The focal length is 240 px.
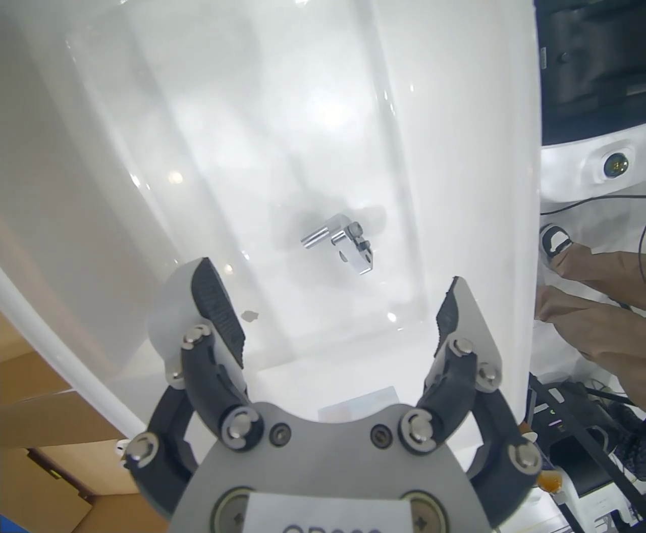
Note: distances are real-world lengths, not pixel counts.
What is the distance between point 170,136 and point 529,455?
8.59 inches

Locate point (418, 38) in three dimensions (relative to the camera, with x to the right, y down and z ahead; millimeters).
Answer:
(56, -131, 129)

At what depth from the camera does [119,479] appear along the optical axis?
0.936ft

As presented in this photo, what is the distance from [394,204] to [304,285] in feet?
0.300

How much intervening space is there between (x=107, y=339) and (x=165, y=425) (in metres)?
0.074

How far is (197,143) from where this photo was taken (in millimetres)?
148

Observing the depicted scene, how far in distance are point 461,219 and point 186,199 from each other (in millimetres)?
196

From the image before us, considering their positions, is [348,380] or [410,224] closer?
[410,224]

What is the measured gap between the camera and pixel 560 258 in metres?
0.703

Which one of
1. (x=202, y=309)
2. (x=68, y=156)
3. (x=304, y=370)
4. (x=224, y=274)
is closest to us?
(x=202, y=309)

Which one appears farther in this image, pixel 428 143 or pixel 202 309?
pixel 428 143

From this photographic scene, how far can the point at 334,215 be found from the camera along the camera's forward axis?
17.3 cm

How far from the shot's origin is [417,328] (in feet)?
0.709

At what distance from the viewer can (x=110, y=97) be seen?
13.3 centimetres

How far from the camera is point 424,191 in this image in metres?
0.167

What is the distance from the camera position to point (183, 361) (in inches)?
3.15

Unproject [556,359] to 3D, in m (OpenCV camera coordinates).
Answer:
(1.141, 0.445, 1.081)

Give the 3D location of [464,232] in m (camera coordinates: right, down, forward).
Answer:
(0.110, -0.027, 0.181)

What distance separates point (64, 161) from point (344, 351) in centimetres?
23.5

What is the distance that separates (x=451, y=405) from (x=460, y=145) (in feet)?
0.519

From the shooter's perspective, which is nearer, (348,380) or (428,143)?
(428,143)

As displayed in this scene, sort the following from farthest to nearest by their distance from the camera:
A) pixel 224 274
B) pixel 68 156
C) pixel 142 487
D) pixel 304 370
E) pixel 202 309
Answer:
1. pixel 304 370
2. pixel 224 274
3. pixel 68 156
4. pixel 202 309
5. pixel 142 487

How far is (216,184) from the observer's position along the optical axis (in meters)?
0.159
